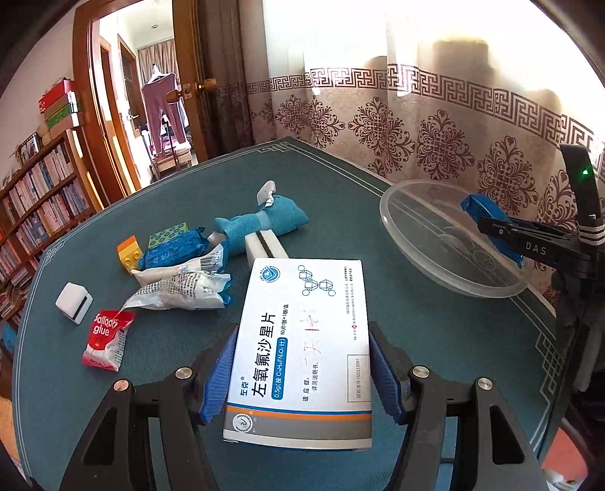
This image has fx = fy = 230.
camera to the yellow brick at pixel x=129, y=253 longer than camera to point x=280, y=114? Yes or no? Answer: No.
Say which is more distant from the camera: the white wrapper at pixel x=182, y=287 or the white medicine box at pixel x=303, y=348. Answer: The white wrapper.
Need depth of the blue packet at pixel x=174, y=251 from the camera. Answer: 9.6 inches.
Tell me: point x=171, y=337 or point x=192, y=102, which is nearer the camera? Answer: Point x=171, y=337.
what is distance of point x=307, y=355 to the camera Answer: 3.9 inches.
